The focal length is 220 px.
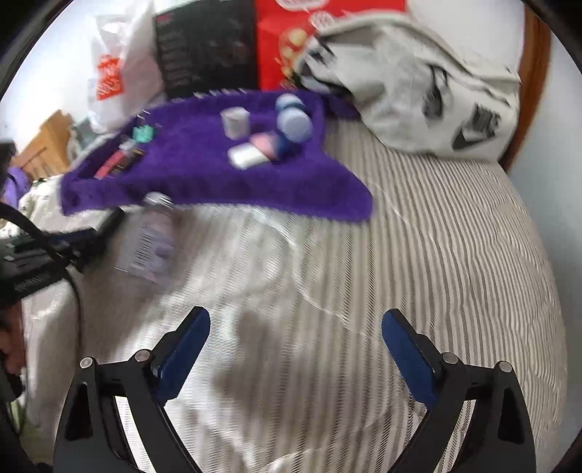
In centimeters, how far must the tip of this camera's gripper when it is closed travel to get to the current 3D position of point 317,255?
4.5

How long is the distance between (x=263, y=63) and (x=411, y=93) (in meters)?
0.250

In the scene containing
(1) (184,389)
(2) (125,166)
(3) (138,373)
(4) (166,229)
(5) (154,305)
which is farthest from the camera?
(2) (125,166)

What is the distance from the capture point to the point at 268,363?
117 mm

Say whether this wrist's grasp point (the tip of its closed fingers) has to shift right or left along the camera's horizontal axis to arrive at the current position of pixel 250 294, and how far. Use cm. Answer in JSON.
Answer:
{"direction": "left", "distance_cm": 3.1}

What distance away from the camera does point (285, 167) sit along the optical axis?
15.6 cm

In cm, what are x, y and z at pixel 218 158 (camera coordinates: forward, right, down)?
(22.2, -8.5, -9.8)

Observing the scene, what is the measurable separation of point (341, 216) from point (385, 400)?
0.135m

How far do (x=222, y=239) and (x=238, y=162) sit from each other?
0.068 metres

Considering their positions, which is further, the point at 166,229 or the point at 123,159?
the point at 123,159

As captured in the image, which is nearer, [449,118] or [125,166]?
[449,118]

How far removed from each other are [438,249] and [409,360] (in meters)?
0.123

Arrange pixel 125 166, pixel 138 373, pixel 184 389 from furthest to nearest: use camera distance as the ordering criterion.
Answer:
pixel 125 166 > pixel 184 389 > pixel 138 373

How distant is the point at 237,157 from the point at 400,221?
0.502 feet

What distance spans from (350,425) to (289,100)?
0.323 metres

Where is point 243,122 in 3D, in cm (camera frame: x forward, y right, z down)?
(23.2, -6.2, -14.8)

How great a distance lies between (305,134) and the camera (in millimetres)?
231

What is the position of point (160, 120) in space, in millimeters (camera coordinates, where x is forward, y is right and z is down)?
(289, -234, -218)

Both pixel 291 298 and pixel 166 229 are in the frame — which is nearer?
pixel 291 298

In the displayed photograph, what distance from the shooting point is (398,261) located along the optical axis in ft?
0.511

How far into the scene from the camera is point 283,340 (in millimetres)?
125

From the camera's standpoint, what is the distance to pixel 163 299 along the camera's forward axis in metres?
0.138

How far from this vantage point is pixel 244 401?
0.104 metres

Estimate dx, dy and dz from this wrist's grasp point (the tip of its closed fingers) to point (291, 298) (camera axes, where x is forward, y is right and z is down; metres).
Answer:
(0.012, -0.004, -0.004)

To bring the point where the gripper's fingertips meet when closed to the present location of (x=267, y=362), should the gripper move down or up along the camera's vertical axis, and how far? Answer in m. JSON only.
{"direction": "down", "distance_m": 0.031}

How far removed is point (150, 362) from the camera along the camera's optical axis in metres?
0.060

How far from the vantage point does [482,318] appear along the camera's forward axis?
4.93 inches
